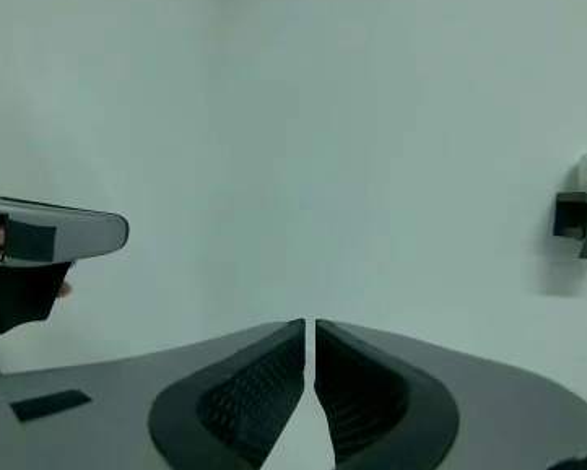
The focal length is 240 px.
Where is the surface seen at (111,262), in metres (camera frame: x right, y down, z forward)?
(-0.480, 0.083, 0.579)

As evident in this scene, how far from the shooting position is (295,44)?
61.0 centimetres

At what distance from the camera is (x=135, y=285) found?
656 mm

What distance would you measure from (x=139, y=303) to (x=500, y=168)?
3.348 ft

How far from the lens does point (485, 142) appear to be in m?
0.445

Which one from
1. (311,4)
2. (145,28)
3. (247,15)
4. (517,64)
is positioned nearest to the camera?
(517,64)

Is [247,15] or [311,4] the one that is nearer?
[311,4]

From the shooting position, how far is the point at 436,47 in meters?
0.449

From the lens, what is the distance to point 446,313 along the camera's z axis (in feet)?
1.763

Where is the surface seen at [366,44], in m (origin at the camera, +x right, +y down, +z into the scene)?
(0.192, -0.507, 0.523)

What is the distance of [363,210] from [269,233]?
0.284 meters

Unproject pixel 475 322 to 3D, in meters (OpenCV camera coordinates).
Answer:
(0.441, 0.229, 0.506)

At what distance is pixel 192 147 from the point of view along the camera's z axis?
29.83 inches

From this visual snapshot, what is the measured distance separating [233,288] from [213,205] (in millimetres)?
285

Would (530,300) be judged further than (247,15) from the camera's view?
No

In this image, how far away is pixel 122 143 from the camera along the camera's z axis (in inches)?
21.53

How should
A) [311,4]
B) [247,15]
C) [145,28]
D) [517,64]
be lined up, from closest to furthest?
[517,64], [145,28], [311,4], [247,15]

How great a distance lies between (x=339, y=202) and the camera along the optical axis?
24.50 inches

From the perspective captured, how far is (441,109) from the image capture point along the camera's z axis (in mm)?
477

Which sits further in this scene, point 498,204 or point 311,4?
point 311,4

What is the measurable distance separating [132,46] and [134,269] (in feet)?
2.009

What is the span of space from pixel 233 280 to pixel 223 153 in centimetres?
42.0

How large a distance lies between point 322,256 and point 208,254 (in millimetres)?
418
